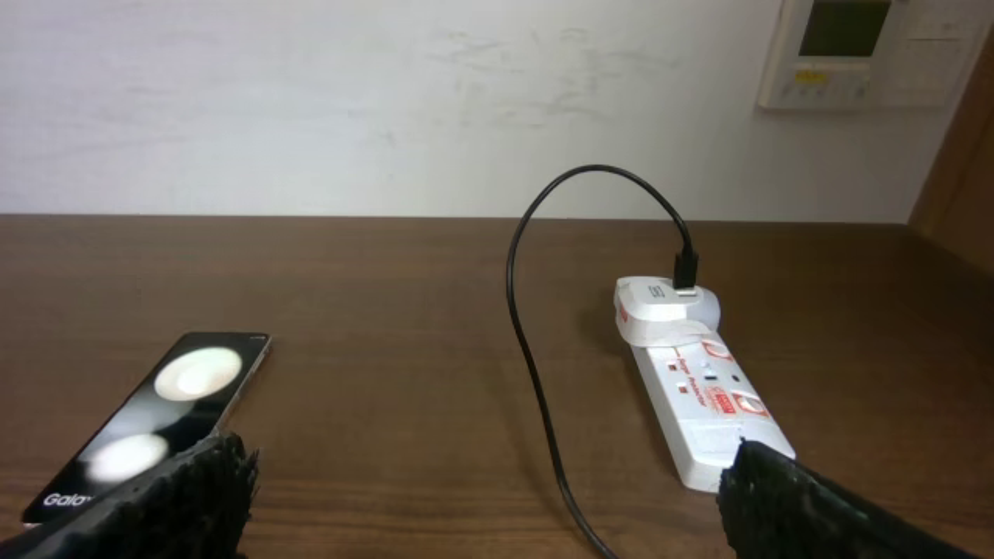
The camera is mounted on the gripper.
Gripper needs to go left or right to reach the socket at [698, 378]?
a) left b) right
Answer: b) right
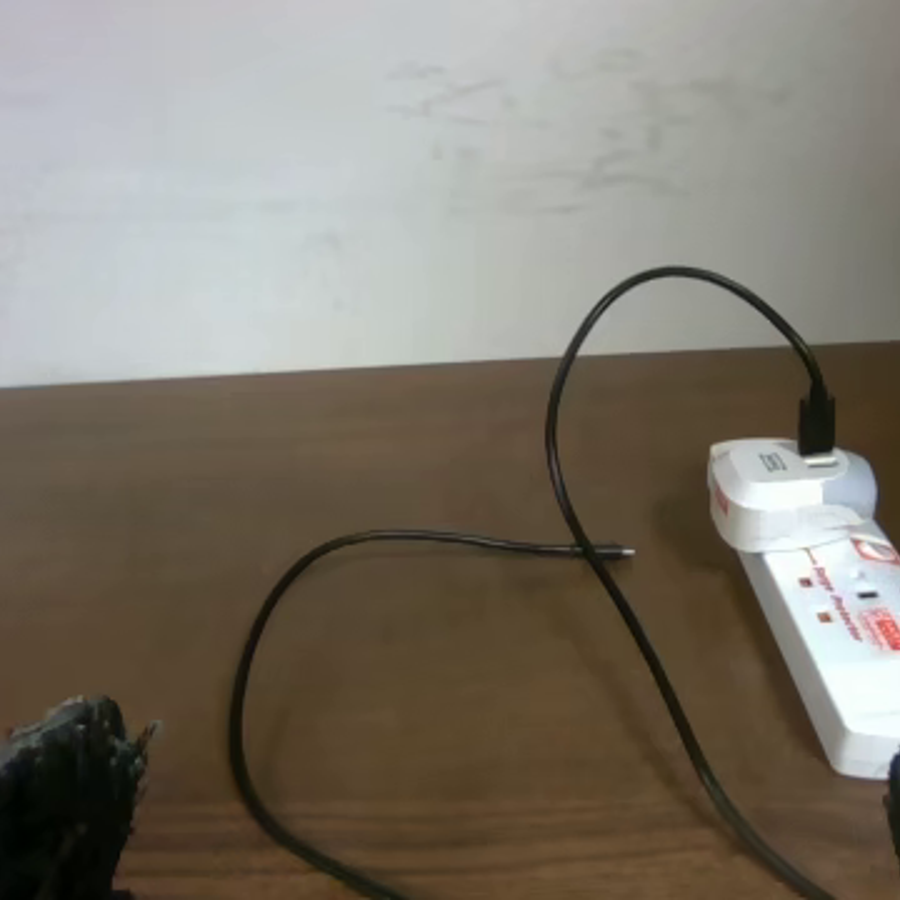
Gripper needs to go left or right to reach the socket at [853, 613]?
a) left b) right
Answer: b) right
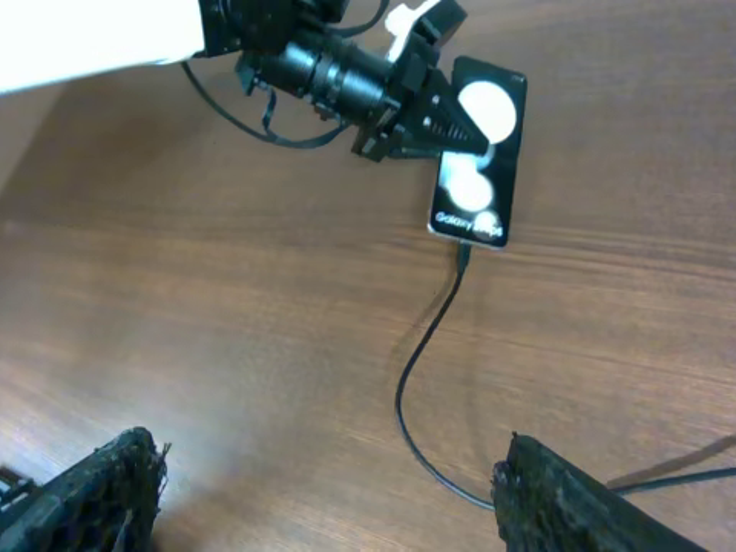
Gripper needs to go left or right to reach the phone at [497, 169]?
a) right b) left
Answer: a) right
